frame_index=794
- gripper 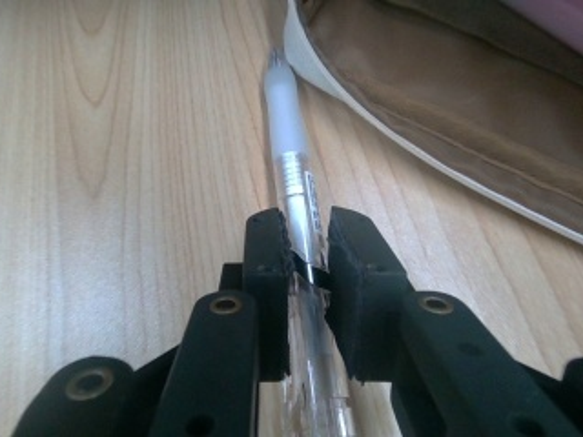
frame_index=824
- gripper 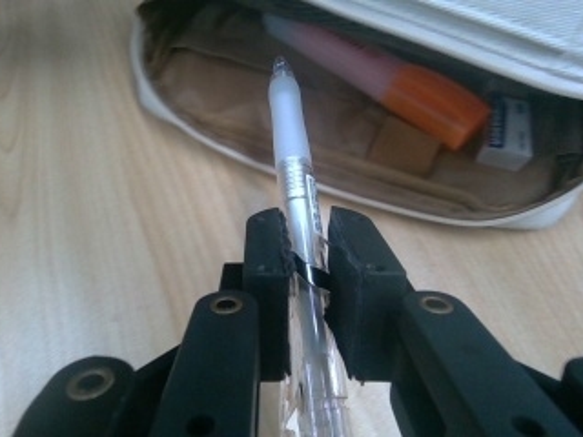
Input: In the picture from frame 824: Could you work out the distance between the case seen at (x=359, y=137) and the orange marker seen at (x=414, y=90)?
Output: 3.0 centimetres
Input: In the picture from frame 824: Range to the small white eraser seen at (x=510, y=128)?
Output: 17.6 centimetres
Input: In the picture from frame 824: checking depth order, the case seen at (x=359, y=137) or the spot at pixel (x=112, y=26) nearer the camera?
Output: The case seen at (x=359, y=137)
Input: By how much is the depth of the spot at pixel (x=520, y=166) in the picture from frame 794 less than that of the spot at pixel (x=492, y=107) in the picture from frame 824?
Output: 5.0 centimetres
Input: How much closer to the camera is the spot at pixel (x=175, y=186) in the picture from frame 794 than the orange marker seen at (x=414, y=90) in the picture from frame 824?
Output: 3.9 centimetres
